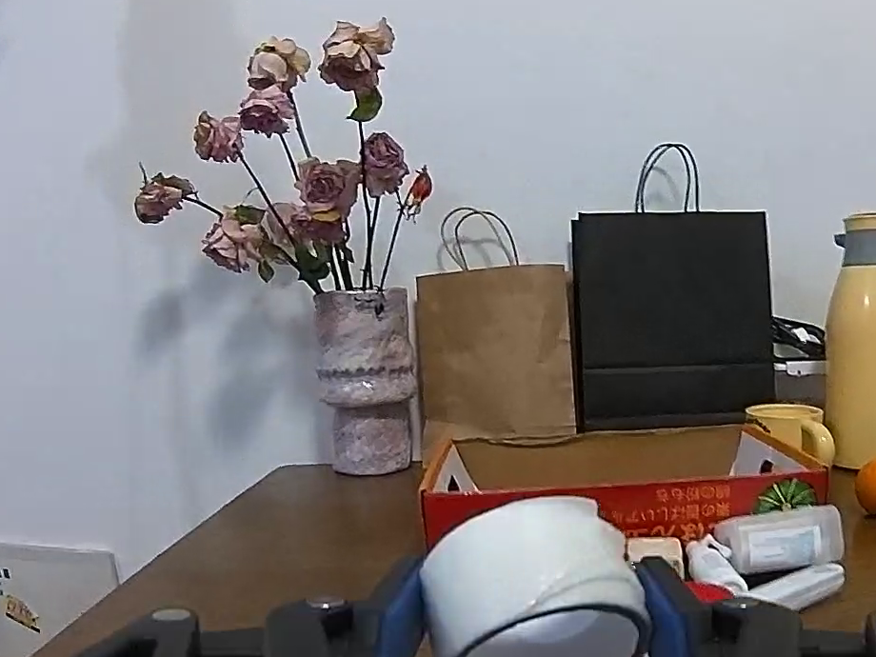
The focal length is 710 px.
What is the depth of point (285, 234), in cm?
86.3
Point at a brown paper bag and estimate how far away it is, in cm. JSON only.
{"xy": [494, 330], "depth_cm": 94.4}
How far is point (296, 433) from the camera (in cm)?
102.0
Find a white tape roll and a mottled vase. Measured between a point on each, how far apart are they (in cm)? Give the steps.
White tape roll: pixel (531, 592), depth ~ 12.1 cm
Mottled vase: pixel (368, 382), depth ~ 88.6 cm
Difference across the image ~ 22.0 cm
Depth difference = 88.6 - 12.1 = 76.5 cm
Distance = sqrt(difference across the image**2 + depth difference**2) = sqrt(22.0**2 + 76.5**2) = 79.6 cm
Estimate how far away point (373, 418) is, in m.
0.907
